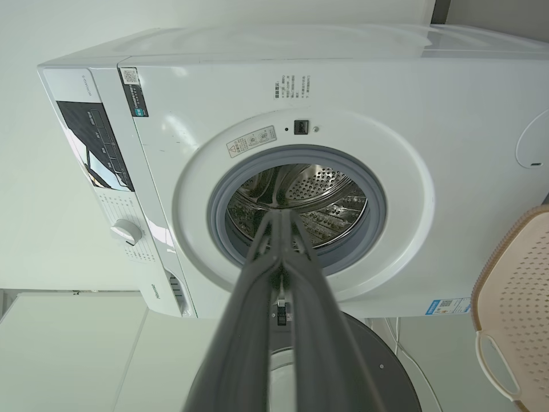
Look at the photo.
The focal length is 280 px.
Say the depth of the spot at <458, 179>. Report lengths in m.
0.466 meters.

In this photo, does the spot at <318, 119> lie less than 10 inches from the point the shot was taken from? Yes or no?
no

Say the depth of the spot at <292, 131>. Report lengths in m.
Around 0.433 meters.

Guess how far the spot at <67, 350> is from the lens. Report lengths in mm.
1251 millimeters from the camera.

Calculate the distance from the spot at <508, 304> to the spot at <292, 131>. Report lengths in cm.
Around 51.7 centimeters, point to point.

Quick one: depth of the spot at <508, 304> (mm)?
Maybe 515 millimeters.

